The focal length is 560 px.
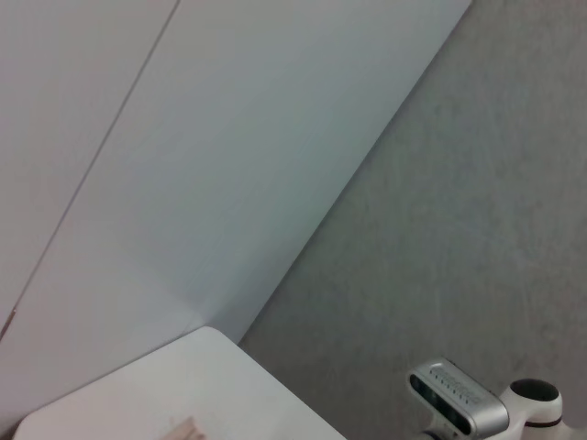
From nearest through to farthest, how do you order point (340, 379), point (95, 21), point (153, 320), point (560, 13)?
point (95, 21) < point (153, 320) < point (560, 13) < point (340, 379)

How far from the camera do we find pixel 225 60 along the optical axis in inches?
17.62

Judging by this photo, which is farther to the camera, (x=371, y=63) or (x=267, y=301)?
(x=267, y=301)

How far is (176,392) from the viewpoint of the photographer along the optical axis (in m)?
0.657

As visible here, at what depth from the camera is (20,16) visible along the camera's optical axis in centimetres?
27.7

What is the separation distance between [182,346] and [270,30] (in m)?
0.445

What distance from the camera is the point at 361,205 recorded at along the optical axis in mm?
1046

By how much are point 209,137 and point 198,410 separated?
1.093 feet

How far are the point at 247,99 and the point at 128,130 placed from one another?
0.147 meters

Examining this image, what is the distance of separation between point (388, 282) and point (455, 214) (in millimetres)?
175

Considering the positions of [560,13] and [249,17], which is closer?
[249,17]

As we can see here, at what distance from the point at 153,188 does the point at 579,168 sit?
28.36 inches

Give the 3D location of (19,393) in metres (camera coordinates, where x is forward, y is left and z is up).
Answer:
(0.496, 0.235, -0.151)

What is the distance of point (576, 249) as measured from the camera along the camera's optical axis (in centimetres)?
91.5

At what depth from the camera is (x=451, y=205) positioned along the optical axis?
983 millimetres

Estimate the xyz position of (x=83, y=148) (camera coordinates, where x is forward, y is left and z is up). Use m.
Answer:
(0.373, 0.135, 0.049)

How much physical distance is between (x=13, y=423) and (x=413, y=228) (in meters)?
0.713

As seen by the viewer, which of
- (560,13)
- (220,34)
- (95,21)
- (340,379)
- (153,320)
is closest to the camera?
(95,21)

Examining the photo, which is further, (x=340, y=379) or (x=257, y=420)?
(x=340, y=379)

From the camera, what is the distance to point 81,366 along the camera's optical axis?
22.19 inches

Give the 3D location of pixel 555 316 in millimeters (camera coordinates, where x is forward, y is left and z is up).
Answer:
(936, -444, -157)

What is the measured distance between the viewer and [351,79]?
0.716 meters

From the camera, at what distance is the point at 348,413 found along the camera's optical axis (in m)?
1.107
